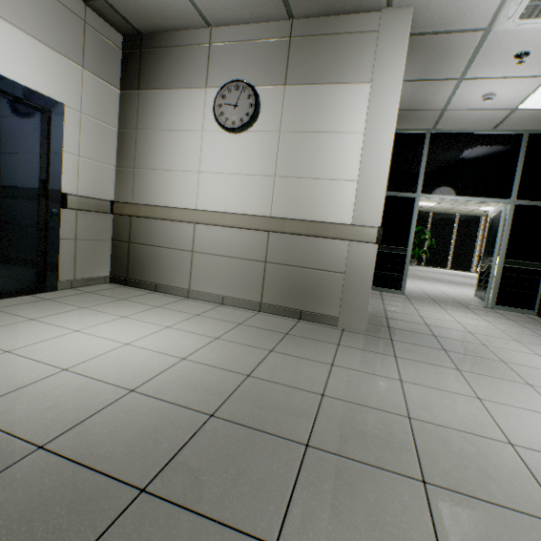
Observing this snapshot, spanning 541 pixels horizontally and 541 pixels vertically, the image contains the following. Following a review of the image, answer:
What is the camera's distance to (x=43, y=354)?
6.69ft

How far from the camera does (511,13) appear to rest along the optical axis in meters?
2.80

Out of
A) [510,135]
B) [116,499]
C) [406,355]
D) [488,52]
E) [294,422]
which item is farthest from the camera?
[510,135]

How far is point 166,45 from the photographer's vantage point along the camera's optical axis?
3811mm

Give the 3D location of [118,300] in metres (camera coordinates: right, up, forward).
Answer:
(-1.75, -0.34, 3.54)

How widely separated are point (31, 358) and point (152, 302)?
5.32ft

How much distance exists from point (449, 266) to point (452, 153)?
45.6 ft

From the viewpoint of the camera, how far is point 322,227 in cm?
335

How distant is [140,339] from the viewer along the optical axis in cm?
247

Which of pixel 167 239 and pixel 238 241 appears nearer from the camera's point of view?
pixel 238 241

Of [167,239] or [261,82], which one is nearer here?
[261,82]

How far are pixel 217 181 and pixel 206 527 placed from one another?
3388 mm

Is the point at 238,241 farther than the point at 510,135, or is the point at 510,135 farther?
the point at 510,135

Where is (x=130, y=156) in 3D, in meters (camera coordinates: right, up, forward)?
(-1.89, 1.53, 4.11)

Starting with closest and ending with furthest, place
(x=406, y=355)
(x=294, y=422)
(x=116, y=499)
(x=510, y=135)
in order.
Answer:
1. (x=116, y=499)
2. (x=294, y=422)
3. (x=406, y=355)
4. (x=510, y=135)

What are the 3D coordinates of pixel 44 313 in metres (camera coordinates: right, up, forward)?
(-2.07, -0.39, 2.83)

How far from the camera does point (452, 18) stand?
3.02 m

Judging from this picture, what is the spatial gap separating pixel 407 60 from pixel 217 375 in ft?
14.1

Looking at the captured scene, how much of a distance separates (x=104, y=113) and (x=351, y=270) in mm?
3669

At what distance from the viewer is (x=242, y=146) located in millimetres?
3612

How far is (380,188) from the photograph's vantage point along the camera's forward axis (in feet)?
10.4

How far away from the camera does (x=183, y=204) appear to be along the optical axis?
392cm

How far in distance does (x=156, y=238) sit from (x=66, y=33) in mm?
2380
